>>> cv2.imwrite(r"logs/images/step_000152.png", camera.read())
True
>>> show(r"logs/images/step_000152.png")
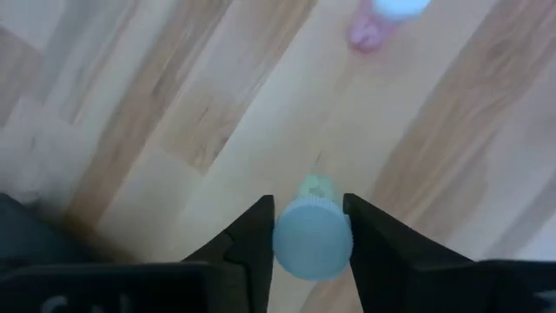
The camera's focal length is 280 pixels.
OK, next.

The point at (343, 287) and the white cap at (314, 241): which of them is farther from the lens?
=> point at (343, 287)
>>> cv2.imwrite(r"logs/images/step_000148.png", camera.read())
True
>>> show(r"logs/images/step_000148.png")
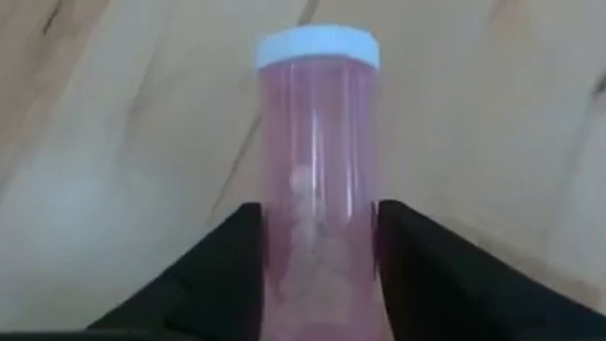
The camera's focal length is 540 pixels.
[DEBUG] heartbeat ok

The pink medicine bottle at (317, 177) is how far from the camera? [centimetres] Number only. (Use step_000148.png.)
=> 10.6
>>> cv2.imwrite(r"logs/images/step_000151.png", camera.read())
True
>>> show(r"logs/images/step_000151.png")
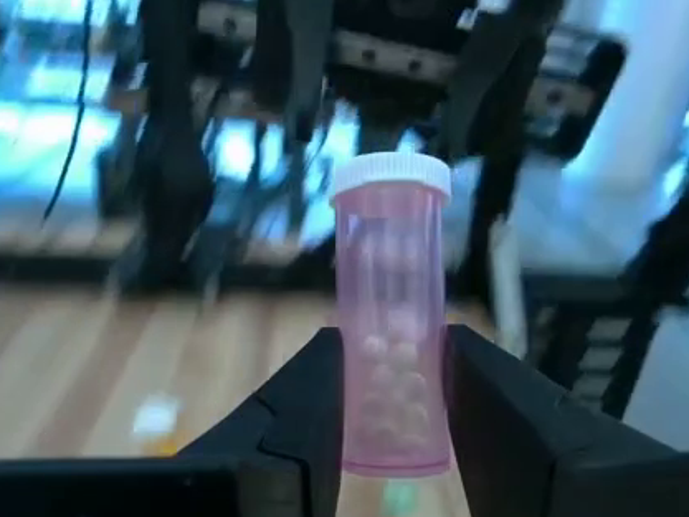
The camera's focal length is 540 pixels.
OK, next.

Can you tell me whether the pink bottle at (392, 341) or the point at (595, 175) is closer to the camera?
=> pink bottle at (392, 341)
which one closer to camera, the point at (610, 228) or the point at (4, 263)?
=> point at (4, 263)
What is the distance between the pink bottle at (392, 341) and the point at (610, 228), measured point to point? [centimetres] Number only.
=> 375.7
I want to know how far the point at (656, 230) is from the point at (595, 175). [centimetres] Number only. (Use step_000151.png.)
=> 373.4
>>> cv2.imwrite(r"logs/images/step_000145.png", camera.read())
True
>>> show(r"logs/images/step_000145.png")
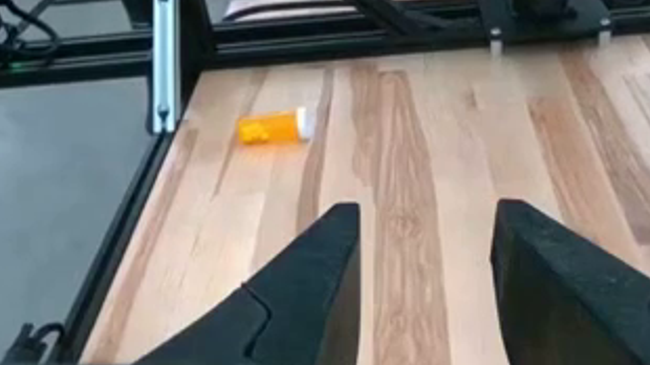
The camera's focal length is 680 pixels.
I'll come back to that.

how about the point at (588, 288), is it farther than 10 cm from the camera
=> no
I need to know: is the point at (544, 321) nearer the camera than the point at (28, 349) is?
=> yes
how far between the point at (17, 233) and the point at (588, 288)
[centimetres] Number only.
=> 200.0
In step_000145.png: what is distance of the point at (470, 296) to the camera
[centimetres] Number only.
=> 44.1
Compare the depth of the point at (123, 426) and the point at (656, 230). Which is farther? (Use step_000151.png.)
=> point at (656, 230)
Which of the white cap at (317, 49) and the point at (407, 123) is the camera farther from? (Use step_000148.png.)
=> point at (407, 123)
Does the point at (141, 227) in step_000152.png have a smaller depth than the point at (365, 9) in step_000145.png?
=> yes
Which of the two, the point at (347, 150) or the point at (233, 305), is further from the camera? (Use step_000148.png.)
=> point at (347, 150)
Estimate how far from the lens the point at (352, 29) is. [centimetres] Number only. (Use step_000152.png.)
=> 16.8
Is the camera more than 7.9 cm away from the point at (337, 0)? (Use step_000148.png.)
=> yes
